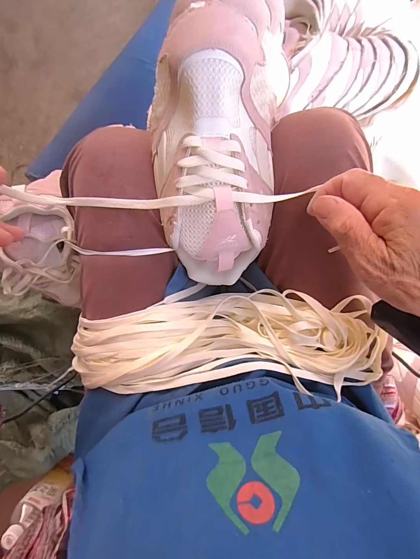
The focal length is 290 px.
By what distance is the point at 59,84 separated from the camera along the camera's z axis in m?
0.75

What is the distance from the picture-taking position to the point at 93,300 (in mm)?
308

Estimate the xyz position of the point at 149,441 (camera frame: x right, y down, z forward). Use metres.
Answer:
(-0.050, 0.134, 0.241)

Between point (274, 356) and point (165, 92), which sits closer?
point (165, 92)

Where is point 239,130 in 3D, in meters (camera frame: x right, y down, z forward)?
(0.024, -0.121, 0.238)

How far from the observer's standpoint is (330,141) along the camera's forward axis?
255 mm

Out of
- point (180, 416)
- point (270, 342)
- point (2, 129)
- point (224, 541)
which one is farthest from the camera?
point (2, 129)

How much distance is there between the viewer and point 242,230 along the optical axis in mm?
260

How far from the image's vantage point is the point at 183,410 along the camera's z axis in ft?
0.84

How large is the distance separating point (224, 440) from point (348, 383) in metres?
0.14

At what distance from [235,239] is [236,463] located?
0.18m

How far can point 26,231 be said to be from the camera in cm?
37.2

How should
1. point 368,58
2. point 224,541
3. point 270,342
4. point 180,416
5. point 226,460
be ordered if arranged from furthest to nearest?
point 368,58 > point 270,342 > point 180,416 > point 226,460 > point 224,541

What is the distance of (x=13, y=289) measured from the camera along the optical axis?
403 millimetres

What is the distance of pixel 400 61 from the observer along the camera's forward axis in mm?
578

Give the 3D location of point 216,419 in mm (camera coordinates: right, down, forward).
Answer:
(6, 118, 247)

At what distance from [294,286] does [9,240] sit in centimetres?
24.5

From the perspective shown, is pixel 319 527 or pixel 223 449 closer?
pixel 319 527

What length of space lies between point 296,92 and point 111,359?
0.58 m

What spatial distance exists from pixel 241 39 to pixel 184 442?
307 mm

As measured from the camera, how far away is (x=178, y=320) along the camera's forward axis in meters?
0.30

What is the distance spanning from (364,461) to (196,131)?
266 millimetres

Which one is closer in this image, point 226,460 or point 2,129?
point 226,460
